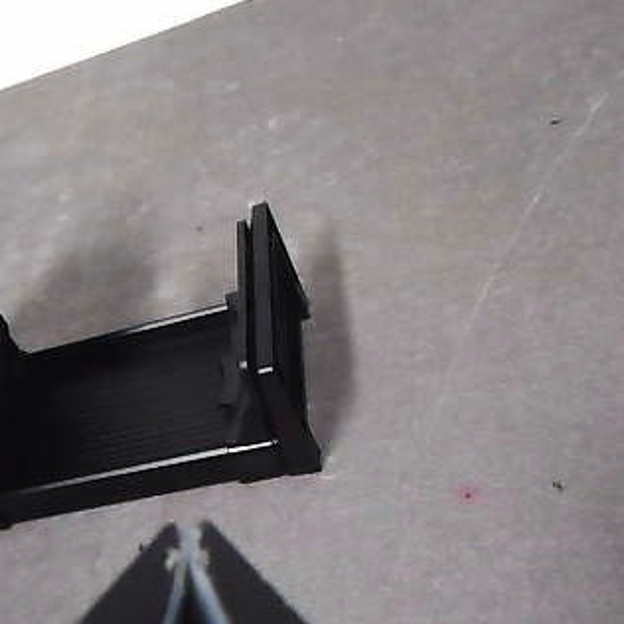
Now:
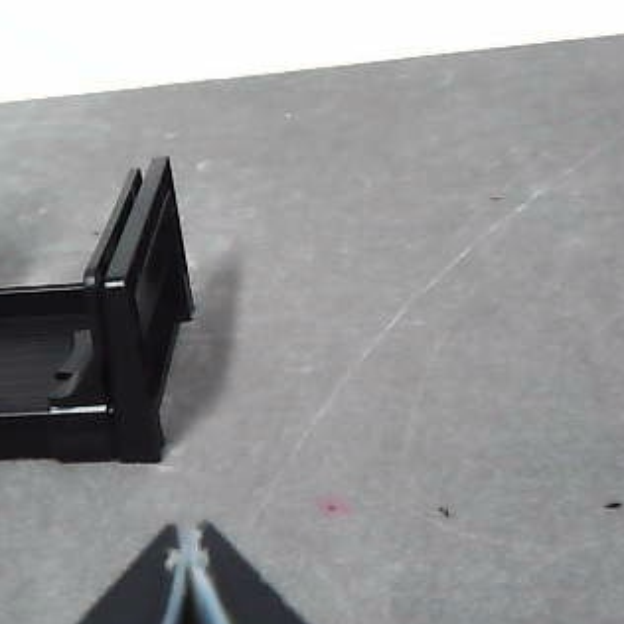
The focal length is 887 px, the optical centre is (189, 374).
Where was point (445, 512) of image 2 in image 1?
[558, 486]
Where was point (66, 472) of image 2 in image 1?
[251, 492]
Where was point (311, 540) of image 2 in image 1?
[457, 527]
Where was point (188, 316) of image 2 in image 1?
[306, 314]
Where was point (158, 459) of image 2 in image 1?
[320, 468]
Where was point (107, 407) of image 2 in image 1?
[272, 441]
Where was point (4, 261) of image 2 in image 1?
[131, 275]
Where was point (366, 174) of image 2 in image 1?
[429, 109]
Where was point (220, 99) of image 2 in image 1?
[267, 26]
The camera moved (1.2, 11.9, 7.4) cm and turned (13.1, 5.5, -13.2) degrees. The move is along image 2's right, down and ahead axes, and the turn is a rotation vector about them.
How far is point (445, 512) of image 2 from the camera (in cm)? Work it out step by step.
In image 1: (558, 486)
Lens distortion: small
With the camera's turn undone = (558, 486) rotated by (-13.1, -5.5, 13.2) degrees = (423, 769)
Shift in y = 769 - 512 = 257 px
Pixels from centre = 769 - 374 = 395 px
Depth = (focal length × move down - pixels from centre × move ahead) / shift = (887 × 11.9 - 395 × 7.4) / 257 = (10555.3 - 2923) / 257 = 7632.3 / 257 = 29.7 cm
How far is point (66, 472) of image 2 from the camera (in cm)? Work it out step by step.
In image 1: (251, 492)
Lens distortion: small
With the camera's turn undone = (251, 492) rotated by (-13.1, -5.5, 13.2) degrees = (113, 709)
Shift in y = 709 - 472 = 237 px
Pixels from centre = 709 - 374 = 335 px
Depth = (focal length × move down - pixels from centre × move ahead) / shift = (887 × 11.9 - 335 × 7.4) / 237 = (10555.3 - 2479) / 237 = 8076.3 / 237 = 34.1 cm
